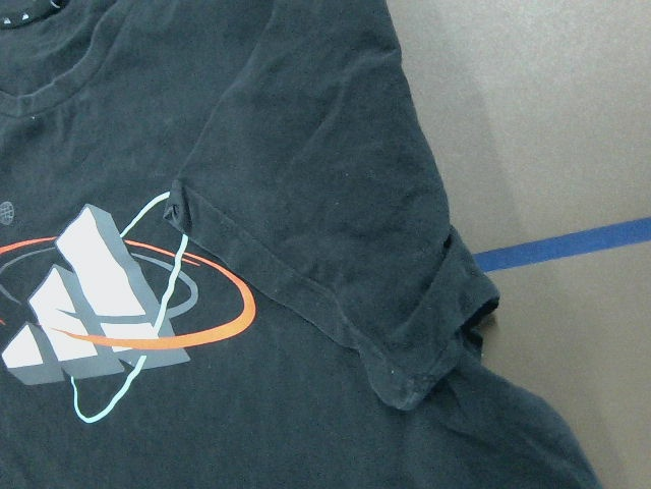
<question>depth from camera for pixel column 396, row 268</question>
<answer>The depth is 21.3 centimetres.</answer>
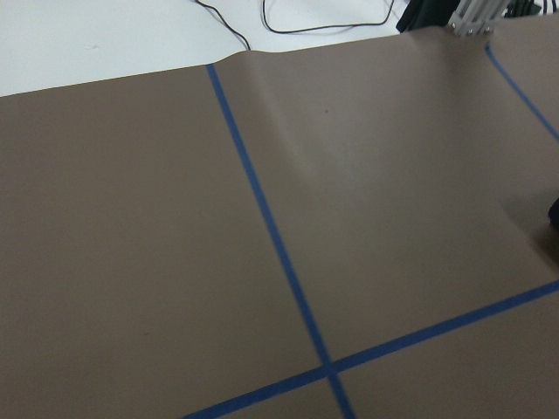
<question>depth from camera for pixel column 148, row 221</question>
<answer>The depth is 41.2 centimetres.</answer>
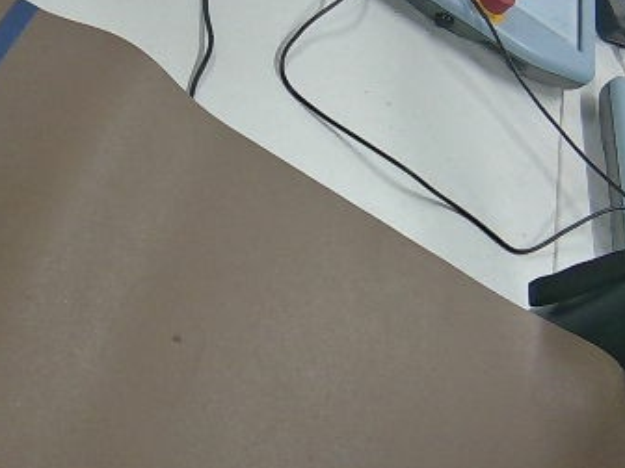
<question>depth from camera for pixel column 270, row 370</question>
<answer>The depth is 35.8 centimetres.</answer>
